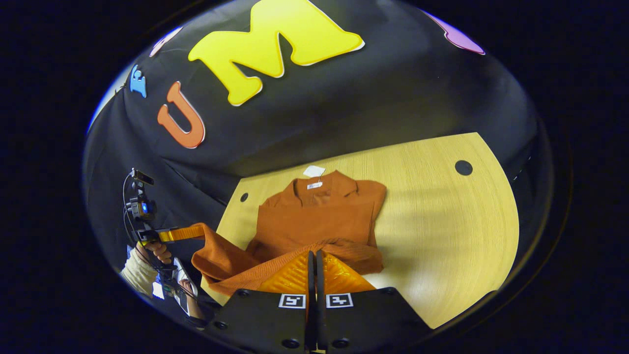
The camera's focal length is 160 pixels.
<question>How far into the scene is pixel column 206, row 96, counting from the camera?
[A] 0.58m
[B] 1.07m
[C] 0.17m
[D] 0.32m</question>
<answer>[D] 0.32m</answer>
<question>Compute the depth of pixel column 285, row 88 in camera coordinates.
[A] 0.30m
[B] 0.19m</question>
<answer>[A] 0.30m</answer>
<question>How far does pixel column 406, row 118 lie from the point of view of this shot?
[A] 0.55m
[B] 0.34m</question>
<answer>[B] 0.34m</answer>
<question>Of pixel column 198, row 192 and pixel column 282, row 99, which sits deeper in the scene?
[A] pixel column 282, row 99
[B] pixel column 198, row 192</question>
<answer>[B] pixel column 198, row 192</answer>
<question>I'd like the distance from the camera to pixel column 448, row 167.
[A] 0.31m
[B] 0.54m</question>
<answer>[A] 0.31m</answer>
